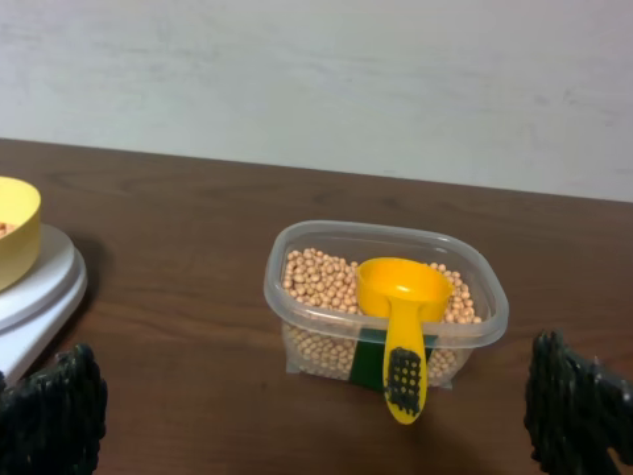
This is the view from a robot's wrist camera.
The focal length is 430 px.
Query: how far past pixel column 389, row 222 is pixel column 300, row 151, depth-wise
Result: about 9.9 centimeters
Query: What's the camera's distance to pixel column 193, row 205?
Result: about 49.2 centimeters
Query: How far away from the viewer does pixel column 455, row 312 sit?
Result: about 30.0 centimeters
